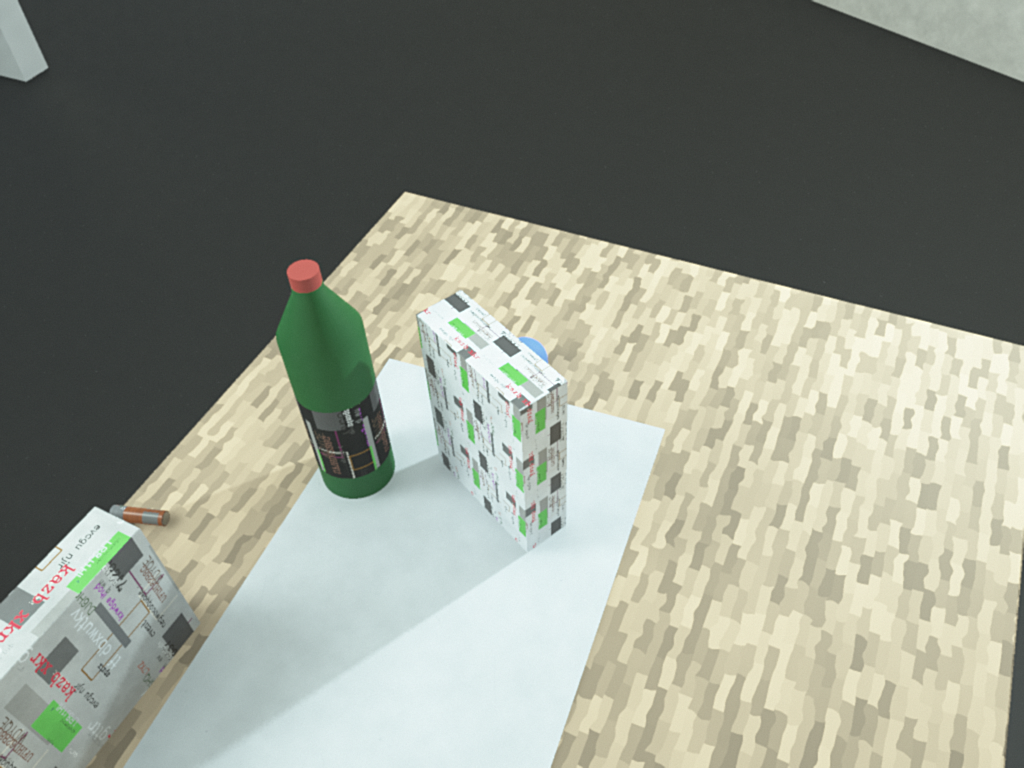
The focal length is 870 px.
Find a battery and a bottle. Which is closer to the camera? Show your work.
Battery: at (141, 515), depth ≈ 100.0 cm
Bottle: at (335, 385), depth ≈ 88.0 cm
Comparison: 88.0 < 100.0
Closer to the camera: bottle
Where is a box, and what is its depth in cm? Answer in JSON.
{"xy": [497, 417], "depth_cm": 83.8}
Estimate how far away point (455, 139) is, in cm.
295.9
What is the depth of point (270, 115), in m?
3.113
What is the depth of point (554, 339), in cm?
119.0
